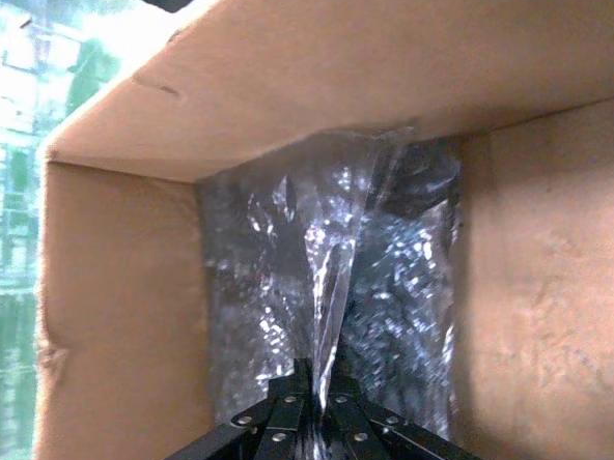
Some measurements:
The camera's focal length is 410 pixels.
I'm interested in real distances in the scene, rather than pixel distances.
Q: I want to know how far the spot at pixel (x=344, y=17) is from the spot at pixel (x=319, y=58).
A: About 0.023 metres, straight-line.
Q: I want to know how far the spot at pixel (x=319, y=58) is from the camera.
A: The depth is 0.139 metres.
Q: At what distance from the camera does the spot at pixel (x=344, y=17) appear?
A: I'd say 0.118 metres.
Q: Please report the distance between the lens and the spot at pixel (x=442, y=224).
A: Looks like 0.203 metres.
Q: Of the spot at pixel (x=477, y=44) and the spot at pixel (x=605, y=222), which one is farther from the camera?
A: The spot at pixel (x=605, y=222) is further.
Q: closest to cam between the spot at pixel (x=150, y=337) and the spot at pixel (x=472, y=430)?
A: Should be the spot at pixel (x=472, y=430).
